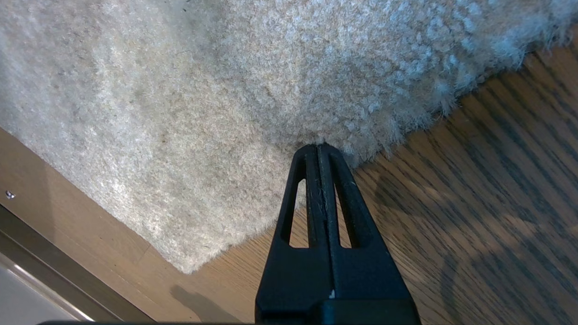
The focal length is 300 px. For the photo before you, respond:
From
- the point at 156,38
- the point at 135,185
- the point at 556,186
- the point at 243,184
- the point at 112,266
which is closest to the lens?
the point at 556,186

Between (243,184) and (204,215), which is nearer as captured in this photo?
(243,184)

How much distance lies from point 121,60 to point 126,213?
0.166 m

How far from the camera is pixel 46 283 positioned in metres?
0.558

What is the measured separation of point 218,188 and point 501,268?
15.5cm

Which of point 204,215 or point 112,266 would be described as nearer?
point 204,215

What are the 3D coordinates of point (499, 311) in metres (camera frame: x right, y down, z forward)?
(0.106, 0.075, 0.148)

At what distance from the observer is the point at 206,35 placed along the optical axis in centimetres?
12.9

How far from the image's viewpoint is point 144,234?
0.288m

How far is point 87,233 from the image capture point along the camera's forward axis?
42.7 cm

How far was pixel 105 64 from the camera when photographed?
165 mm

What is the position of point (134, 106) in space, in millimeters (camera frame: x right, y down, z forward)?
(-90, -32, 176)

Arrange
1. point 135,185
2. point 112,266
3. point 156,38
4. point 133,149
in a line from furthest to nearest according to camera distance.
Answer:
point 112,266, point 135,185, point 133,149, point 156,38

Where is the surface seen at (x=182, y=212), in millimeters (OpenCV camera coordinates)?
(-81, 38, 229)

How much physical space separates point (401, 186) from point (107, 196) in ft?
0.829

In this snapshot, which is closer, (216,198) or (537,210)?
(537,210)

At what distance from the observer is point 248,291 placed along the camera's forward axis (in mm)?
294

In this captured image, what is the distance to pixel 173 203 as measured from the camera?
0.744 ft

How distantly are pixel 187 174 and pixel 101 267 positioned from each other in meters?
0.451

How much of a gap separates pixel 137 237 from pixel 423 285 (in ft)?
0.989

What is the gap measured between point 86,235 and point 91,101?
332mm

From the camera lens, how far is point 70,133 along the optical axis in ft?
0.748

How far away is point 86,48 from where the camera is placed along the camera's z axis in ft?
0.536
